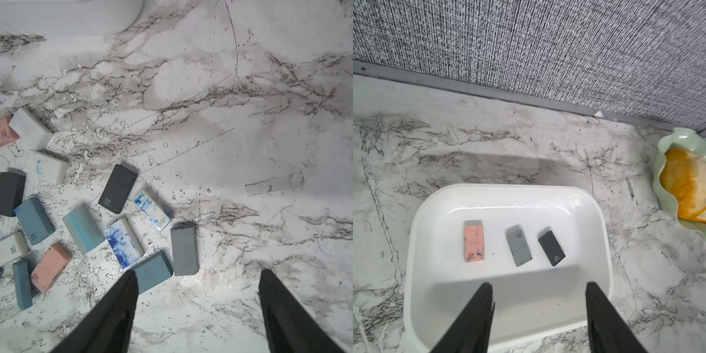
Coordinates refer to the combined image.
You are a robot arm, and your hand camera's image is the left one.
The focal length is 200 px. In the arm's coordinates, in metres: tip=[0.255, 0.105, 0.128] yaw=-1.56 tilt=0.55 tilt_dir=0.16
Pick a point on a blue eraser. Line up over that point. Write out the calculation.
Blue eraser: pixel (154, 272)
Going straight down, the gripper lands at: (210, 232)
Error right in the picture ≈ -0.058 m
Error up in the picture ≈ -0.037 m
Picture right, in the arm's axes = (cos(yaw), sin(yaw)) = (cos(-1.56), sin(-1.56)) = (0.011, -1.000)
Picture up, in the arm's axes = (-sin(yaw), cos(yaw)) = (1.000, 0.011)
Move = error right · picture right + error up · picture up = -0.058 · (0.011, -1.000) + (-0.037) · (1.000, 0.011) = (-0.038, 0.058) m
New position = tip + move = (0.255, 0.105) + (-0.038, 0.058) = (0.217, 0.163) m
Length of the move = √((-0.038)² + 0.058²) = 0.069 m
Lined up already (within 0.02 m)? 0.069 ≥ 0.02, so no
